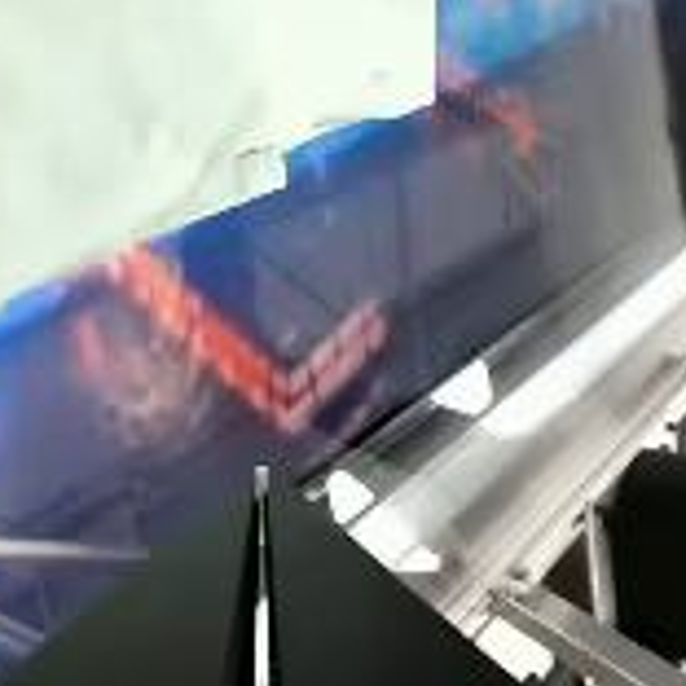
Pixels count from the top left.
From the lens, point (x=481, y=296) is about 61.1 cm away.
Seen from the camera, point (x=164, y=441) lies at a depth of 41.9 cm.
Point (x=507, y=463) is at a depth of 64.6 cm.
Point (x=226, y=147) has a depth from the camera of 41.6 cm.
Point (x=622, y=120) is at a depth of 72.2 cm.
In camera coordinates, point (x=582, y=24) has a depth of 65.8 cm.
The depth of point (x=543, y=653) is 70.3 cm.
